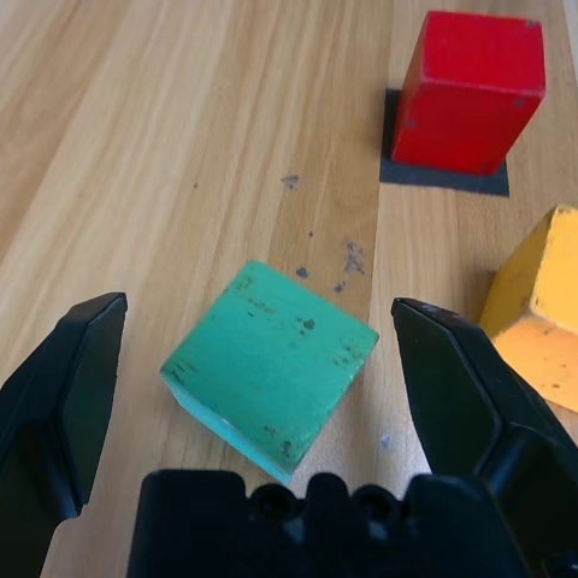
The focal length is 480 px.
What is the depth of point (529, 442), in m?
0.075
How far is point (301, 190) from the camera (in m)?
0.193
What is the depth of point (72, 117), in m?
0.221
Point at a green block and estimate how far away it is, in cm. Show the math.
Pixel: (270, 363)
Edges: (198, 323), (334, 410)
Size in the image = √((334 - 198)² + (410 - 323)²) = 161 px
True size ≈ 4.0 cm
Depth = focal length × true size / size in the image = 480 × 4.0 / 161 = 11.9 cm
